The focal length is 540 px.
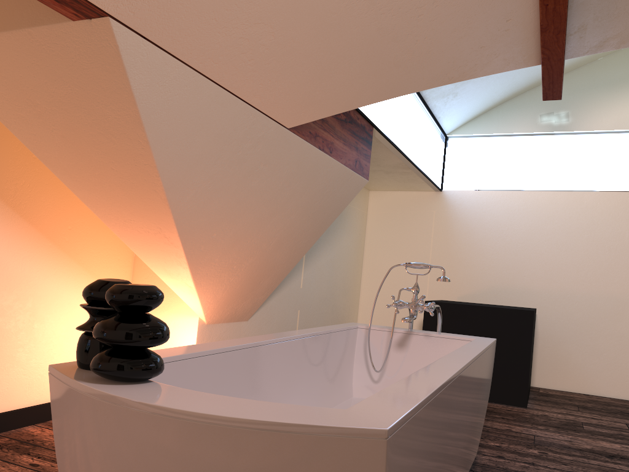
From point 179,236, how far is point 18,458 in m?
1.21

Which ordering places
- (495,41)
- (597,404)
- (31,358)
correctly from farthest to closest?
(597,404) → (31,358) → (495,41)

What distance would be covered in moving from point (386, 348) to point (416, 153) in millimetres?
2470

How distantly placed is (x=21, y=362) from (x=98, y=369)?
207cm

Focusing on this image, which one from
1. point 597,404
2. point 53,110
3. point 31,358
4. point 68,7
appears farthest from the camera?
point 597,404

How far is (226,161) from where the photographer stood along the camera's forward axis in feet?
7.53

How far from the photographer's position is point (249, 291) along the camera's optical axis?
3457mm

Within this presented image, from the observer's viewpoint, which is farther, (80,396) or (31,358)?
(31,358)

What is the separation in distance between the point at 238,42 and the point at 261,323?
2545 millimetres

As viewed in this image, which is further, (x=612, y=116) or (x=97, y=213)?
(x=612, y=116)

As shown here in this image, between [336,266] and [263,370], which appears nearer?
[263,370]

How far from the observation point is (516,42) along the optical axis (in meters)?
2.48

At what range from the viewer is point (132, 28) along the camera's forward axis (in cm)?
155

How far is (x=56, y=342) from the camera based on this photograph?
9.90 feet

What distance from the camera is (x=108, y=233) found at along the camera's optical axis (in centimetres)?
330

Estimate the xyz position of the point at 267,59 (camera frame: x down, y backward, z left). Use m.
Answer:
(-0.70, -1.93, 0.17)

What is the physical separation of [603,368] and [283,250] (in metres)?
3.52

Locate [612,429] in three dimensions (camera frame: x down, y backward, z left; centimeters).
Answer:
(121, -383, -209)

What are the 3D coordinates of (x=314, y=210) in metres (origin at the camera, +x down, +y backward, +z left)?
(-0.28, -3.28, 0.00)

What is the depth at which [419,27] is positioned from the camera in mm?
2107

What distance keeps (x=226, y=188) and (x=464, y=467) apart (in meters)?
1.54

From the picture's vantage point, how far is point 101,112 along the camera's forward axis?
1829 mm

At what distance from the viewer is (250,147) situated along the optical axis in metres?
2.35
